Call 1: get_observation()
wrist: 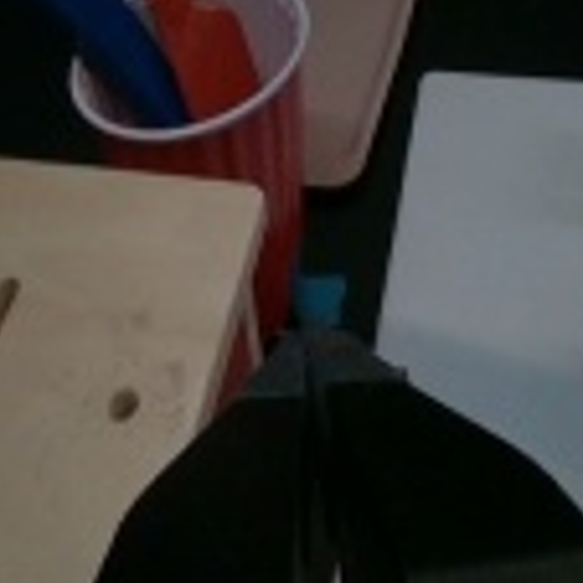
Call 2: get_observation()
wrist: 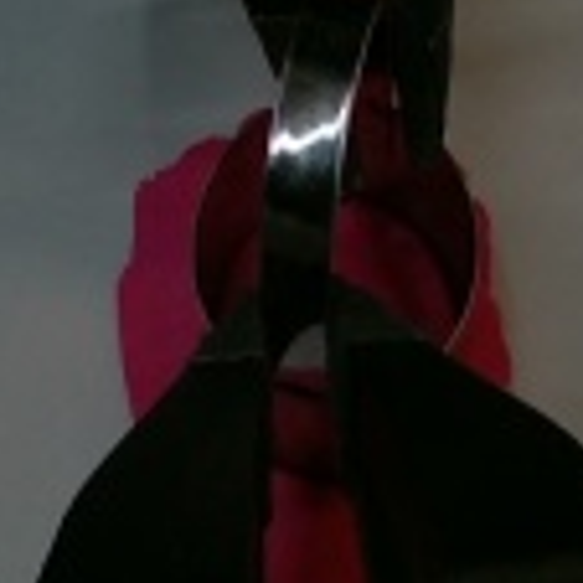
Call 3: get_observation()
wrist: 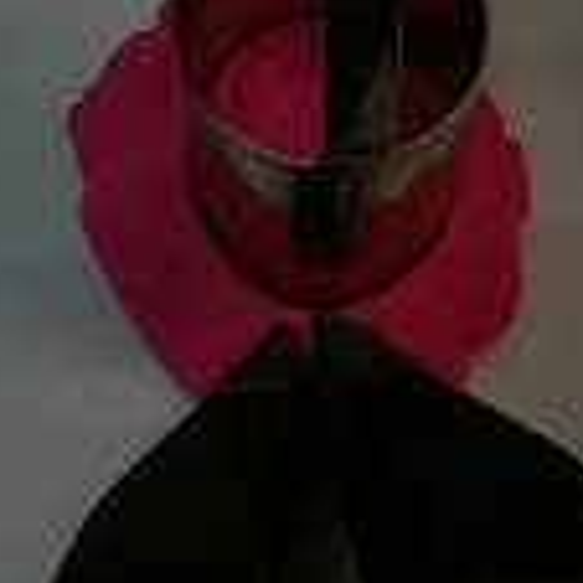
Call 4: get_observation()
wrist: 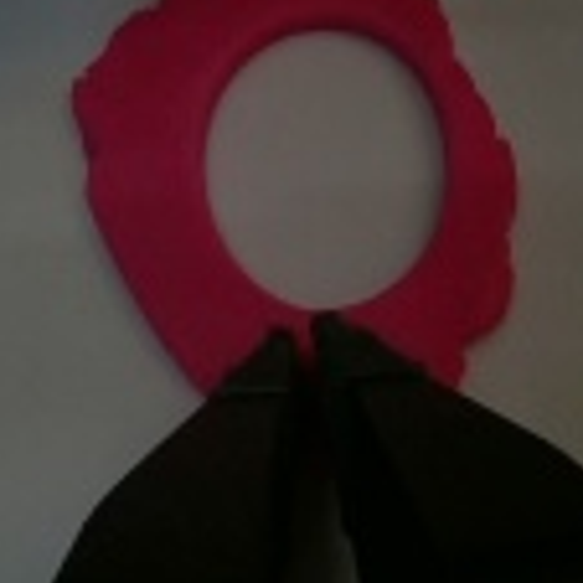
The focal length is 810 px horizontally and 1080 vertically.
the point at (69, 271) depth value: 171mm.
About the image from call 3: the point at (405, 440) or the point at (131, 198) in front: The point at (405, 440).
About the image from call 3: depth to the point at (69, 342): 163mm.
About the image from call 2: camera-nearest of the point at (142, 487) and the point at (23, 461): The point at (142, 487).
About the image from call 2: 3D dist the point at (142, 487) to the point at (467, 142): 115mm.
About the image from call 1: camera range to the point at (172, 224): 262mm.
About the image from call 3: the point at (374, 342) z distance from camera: 129mm.
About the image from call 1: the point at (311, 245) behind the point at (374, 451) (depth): 314mm.
